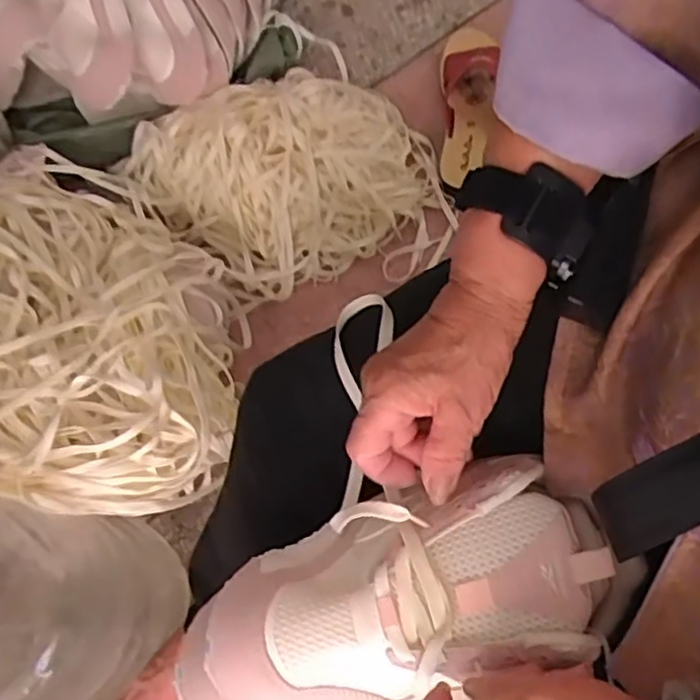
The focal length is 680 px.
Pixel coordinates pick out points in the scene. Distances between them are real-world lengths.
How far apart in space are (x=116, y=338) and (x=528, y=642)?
0.479 m

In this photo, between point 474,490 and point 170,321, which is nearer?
point 474,490

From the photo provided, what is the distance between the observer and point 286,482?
468 millimetres

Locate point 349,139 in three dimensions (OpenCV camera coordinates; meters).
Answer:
(0.007, -0.241, 0.834)

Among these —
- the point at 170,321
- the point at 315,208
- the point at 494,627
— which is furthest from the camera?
the point at 315,208

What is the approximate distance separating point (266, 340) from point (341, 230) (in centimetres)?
16.1

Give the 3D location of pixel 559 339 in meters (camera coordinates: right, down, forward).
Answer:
(0.118, -0.005, 0.370)

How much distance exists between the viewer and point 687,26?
0.927ft

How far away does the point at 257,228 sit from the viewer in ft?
2.731

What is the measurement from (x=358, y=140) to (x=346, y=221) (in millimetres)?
94

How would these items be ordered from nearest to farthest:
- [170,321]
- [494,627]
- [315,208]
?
[494,627]
[170,321]
[315,208]

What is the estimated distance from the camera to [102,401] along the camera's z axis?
2.089 ft

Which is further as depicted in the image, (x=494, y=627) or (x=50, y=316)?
(x=50, y=316)

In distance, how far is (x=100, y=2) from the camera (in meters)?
0.813

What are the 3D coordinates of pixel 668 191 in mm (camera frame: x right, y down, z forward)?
(163, -80, 336)

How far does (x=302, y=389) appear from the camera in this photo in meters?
0.440

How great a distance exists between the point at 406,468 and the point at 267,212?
52.4 centimetres

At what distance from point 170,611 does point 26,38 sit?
59.4cm

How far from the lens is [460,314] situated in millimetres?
332

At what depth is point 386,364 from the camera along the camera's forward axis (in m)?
0.337

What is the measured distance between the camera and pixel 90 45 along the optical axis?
79.2 cm

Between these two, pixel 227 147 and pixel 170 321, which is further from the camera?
pixel 227 147

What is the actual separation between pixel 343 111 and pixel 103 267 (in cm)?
32.3
